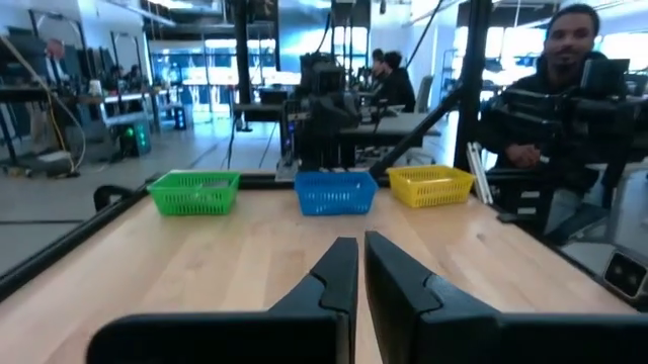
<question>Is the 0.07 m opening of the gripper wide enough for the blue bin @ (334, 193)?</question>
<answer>no</answer>
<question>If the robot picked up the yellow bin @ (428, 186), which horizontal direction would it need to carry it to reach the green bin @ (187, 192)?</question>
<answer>left</answer>
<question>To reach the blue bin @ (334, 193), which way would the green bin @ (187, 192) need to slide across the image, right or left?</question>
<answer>right</answer>
